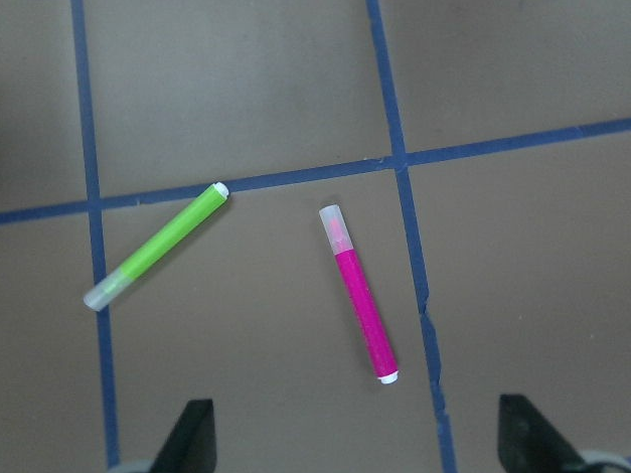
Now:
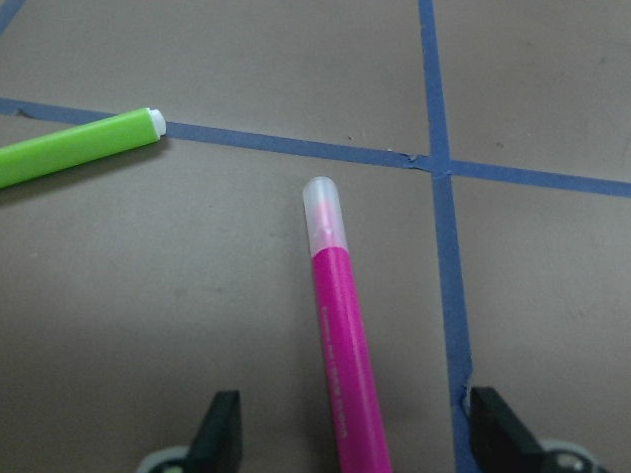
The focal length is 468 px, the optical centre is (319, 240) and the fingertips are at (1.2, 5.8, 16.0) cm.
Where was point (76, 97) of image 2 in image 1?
[166, 179]
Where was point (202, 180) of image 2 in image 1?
[260, 220]
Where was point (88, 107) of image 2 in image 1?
[176, 185]
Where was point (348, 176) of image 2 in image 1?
[343, 189]
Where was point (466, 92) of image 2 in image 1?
[411, 84]
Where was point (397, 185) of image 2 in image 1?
[374, 187]
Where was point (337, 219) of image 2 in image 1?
[344, 231]
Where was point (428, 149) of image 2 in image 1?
[390, 149]
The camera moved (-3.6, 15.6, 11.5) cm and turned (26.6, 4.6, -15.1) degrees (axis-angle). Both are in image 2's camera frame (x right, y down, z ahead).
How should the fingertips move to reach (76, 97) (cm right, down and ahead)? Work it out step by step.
In image 1: (166, 179)
Lens distortion: small
Without the rotation = (166, 179) rotated by (-26.6, -4.6, 15.1) degrees = (111, 355)
Shift in y = 355 − 97 = 258 px
Pixels from centre = 355 − 240 = 115 px
Depth = (focal length × move down − pixels from centre × move ahead) ÷ shift = (468 × 15.6 − 115 × 11.5) ÷ 258 = (7300.8 − 1322.5) ÷ 258 = 5978.3 ÷ 258 = 23.2 cm
Right of the camera = (x − centre x) × depth ÷ focal length = (76 − 319) × 23.2 ÷ 468 = -12.0 cm
Down from the camera = (y − centre y) × depth ÷ focal length = (97 − 240) × 23.2 ÷ 468 = -7.1 cm
Offset = (right, down, depth) − fingertips = (-12.0, -7.1, 23.2) − (1.2, 5.8, 16.0) = (-13.2, -12.9, 7.2) cm
Between the fingers? no
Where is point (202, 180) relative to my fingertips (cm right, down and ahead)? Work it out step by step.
In image 1: (260, 220)
Lens distortion: small
Without the rotation = (260, 220) rotated by (-26.6, -4.6, 15.1) degrees = (192, 426)
Shift in y = 426 − 180 = 246 px
Pixels from centre = 426 − 240 = 186 px
Depth = (focal length × move down − pixels from centre × move ahead) ÷ shift = (468 × 15.6 − 186 × 11.5) ÷ 246 = (7300.8 − 2139) ÷ 246 = 5161.8 ÷ 246 = 21.0 cm
Right of the camera = (x − centre x) × depth ÷ focal length = (202 − 319) × 21.0 ÷ 468 = -5.2 cm
Down from the camera = (y − centre y) × depth ÷ focal length = (180 − 240) × 21.0 ÷ 468 = -2.7 cm
Offset = (right, down, depth) − fingertips = (-5.2, -2.7, 21.0) − (1.2, 5.8, 16.0) = (-6.4, -8.5, 5.0) cm
Between the fingers? no
